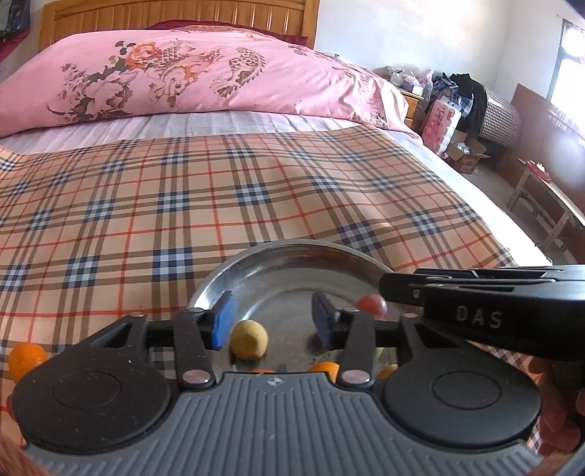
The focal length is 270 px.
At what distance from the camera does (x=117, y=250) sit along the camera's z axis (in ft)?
0.80

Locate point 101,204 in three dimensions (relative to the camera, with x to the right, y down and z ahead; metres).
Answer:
(-0.226, -0.034, 0.292)

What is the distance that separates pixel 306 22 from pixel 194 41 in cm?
129.9

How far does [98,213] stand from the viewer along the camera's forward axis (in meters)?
0.28

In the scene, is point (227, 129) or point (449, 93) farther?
point (449, 93)

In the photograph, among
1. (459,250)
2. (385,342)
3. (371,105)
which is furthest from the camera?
(371,105)

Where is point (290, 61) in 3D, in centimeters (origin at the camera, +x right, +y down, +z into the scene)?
(3.6, -53.3, 73.9)

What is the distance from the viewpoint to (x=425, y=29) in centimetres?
167.2

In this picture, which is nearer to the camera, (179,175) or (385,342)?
(385,342)

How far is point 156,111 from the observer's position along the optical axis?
578mm

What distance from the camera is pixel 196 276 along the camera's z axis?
23.9 cm

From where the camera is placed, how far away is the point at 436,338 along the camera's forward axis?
0.07m

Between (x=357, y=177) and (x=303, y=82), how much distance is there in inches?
18.93

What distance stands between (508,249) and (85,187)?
60.3 cm

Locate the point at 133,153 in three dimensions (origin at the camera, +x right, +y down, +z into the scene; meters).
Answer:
(-0.238, -0.127, 0.387)

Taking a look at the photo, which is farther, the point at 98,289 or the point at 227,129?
the point at 227,129

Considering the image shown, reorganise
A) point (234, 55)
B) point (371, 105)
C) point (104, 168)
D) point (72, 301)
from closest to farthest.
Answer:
point (72, 301) < point (104, 168) < point (234, 55) < point (371, 105)

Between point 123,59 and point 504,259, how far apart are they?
34.54 inches

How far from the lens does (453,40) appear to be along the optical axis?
175.6 centimetres

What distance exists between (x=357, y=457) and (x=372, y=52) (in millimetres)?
2397

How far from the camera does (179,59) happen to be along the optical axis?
56.9cm

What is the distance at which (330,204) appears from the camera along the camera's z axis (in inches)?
12.84

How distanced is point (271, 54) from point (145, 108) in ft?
1.41
